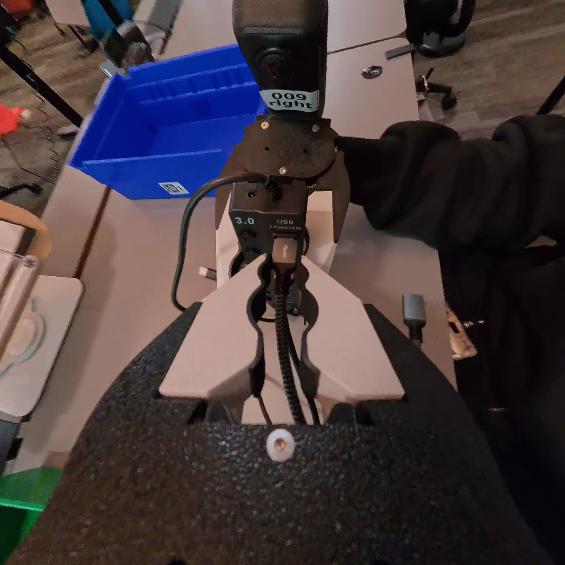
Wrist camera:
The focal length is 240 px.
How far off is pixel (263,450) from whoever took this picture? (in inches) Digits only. 1.9
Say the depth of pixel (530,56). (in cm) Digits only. 119.4
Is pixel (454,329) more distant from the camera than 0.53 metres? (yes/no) No.
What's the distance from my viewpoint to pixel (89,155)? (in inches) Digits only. 15.8
